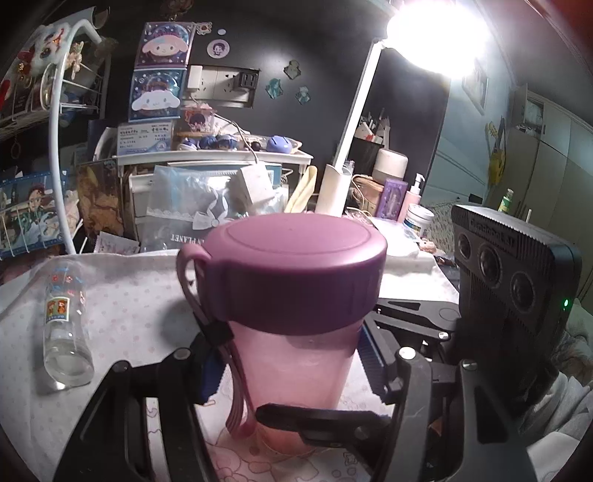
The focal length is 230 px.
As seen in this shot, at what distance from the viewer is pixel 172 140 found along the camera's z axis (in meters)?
0.288

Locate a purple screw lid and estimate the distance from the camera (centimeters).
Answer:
(297, 267), 6.1 centimeters

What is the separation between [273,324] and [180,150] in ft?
1.078

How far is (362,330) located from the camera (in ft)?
0.324

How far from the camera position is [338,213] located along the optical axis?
0.515 m

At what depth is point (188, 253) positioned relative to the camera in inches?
2.81

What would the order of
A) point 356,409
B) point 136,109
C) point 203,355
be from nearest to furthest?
point 203,355, point 356,409, point 136,109

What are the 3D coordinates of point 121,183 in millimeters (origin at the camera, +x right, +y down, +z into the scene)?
(-265, -101, 262)

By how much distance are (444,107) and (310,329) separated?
0.678m

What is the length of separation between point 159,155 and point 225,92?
10.33 inches

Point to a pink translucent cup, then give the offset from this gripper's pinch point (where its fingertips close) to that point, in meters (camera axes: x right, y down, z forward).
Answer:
(293, 375), offset (0.000, 0.015, -0.050)

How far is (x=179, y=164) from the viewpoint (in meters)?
0.287

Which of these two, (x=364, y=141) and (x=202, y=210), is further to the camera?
(x=364, y=141)

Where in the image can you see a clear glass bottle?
(65,323)

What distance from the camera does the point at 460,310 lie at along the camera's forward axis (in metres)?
0.119

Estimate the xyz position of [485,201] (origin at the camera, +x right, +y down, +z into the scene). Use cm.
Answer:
(169.7, -42.6, 146.1)

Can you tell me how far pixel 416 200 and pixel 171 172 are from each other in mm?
575

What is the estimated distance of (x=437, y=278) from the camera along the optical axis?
0.377 metres

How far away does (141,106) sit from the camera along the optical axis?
0.741 feet

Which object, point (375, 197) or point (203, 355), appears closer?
point (203, 355)
